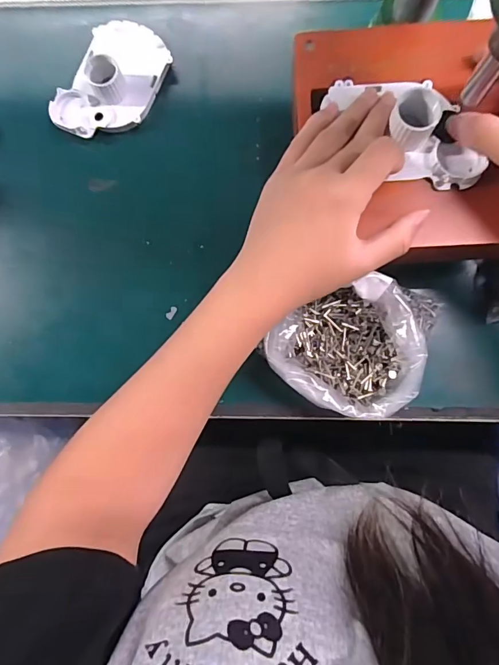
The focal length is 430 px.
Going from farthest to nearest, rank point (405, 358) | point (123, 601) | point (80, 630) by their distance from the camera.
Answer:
point (405, 358), point (123, 601), point (80, 630)

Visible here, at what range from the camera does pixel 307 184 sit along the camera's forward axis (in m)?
0.24

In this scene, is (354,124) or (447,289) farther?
(447,289)

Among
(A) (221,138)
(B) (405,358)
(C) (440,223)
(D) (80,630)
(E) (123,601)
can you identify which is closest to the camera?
(D) (80,630)

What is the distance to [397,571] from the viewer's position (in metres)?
0.25

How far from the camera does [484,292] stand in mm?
348

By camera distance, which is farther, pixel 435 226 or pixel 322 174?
pixel 435 226

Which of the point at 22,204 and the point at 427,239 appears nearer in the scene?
the point at 427,239

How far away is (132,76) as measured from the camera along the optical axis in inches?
13.51

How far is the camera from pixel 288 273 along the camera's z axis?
0.25 metres

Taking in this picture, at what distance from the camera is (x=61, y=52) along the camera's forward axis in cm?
35.4

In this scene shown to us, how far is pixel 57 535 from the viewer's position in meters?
0.25

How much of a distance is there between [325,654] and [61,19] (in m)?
0.48

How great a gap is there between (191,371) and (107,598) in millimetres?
137

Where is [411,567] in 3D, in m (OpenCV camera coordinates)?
(0.092, 0.134, 0.246)

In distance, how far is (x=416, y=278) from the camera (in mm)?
367

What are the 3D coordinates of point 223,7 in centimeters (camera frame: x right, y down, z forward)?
(-2.2, -27.4, 36.3)

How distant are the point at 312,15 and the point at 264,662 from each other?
0.45 m

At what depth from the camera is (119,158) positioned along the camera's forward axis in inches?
14.12

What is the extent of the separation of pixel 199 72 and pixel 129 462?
31.4 centimetres

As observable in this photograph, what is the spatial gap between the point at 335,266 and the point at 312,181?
5.0cm

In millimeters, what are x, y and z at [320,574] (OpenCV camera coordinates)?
(43, 148, 264)
